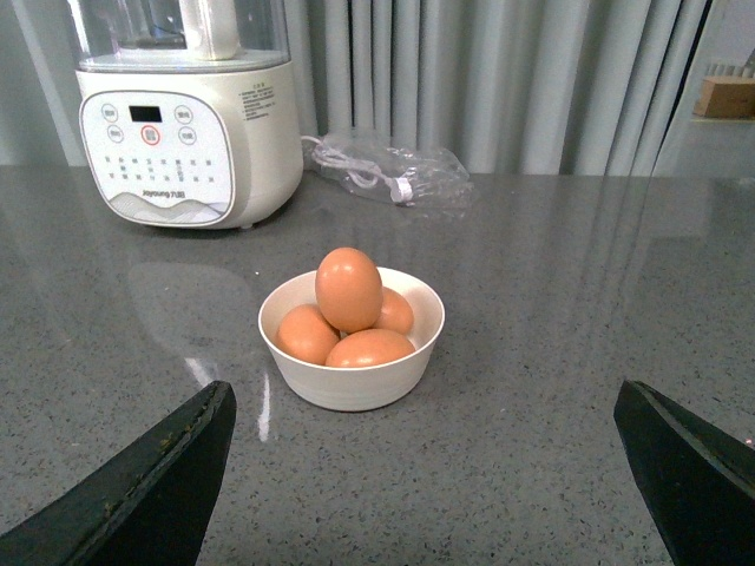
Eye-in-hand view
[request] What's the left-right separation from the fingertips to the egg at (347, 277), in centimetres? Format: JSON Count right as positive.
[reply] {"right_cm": -2.7}
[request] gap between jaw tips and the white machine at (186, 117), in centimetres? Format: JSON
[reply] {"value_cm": 41.7}
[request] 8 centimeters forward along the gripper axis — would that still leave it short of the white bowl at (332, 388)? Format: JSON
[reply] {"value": true}
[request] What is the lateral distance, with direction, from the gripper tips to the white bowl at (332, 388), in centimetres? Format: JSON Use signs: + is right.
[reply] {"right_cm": -3.5}
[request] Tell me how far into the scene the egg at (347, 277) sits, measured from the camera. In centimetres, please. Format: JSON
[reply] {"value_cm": 28.3}
